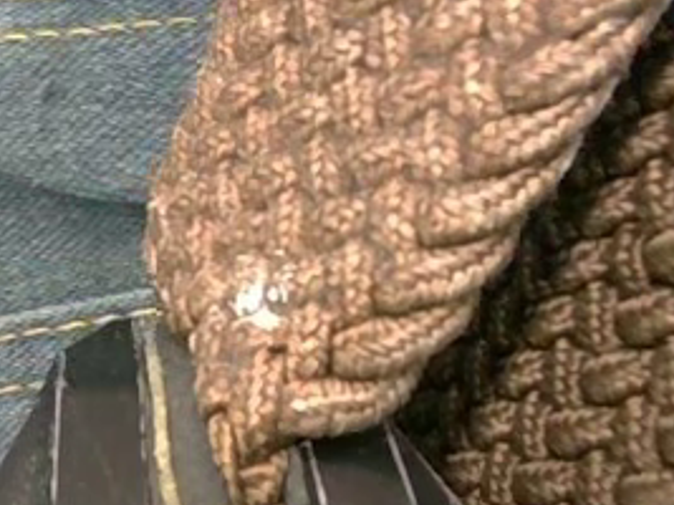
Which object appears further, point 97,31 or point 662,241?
point 97,31

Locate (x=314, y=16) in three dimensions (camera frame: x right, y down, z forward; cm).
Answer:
(-0.2, -1.7, 7.5)

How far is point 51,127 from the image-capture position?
10.6 cm

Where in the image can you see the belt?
[437, 77]

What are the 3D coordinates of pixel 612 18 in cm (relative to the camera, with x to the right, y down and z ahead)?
(1.6, -1.4, 6.5)

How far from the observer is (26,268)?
10.9 cm

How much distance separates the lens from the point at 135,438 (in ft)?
0.224

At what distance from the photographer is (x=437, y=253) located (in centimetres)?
6.8

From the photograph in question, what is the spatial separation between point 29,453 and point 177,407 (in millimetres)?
11

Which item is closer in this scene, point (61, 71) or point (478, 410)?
point (478, 410)

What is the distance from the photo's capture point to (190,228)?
8.0 centimetres

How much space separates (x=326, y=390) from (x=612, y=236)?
2.5cm

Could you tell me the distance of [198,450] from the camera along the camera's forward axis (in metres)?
0.069

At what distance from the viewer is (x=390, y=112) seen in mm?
70

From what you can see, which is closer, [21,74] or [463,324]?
[463,324]

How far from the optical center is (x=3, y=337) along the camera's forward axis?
0.109 m

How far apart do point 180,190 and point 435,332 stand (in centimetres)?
2.6
